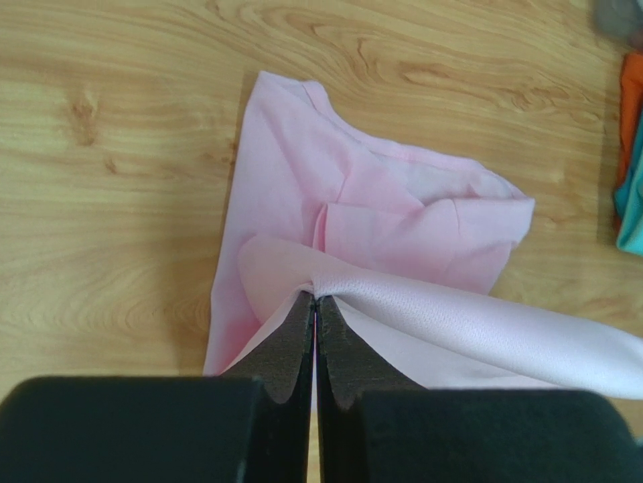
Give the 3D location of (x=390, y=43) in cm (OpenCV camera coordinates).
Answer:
(5.6, -15.9, 35.1)

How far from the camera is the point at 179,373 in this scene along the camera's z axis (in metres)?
0.285

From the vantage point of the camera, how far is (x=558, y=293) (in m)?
0.444

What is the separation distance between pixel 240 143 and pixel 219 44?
0.067 m

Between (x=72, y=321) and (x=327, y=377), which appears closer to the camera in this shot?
(x=327, y=377)

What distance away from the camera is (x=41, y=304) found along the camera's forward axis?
9.85 inches

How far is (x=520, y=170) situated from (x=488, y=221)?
7.8 cm

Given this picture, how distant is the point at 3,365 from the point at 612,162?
0.577 m

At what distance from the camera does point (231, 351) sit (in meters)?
0.294

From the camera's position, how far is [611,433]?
0.031m

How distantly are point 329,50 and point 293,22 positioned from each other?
3.3 centimetres

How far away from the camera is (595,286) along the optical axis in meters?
0.472

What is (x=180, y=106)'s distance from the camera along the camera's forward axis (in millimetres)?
282

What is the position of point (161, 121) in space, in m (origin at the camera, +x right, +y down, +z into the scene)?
(-0.103, -0.076, 0.277)

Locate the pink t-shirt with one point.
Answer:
(406, 217)

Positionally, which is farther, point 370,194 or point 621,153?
point 621,153

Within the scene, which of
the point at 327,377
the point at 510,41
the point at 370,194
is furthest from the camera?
the point at 510,41

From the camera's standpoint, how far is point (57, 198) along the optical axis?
253 millimetres
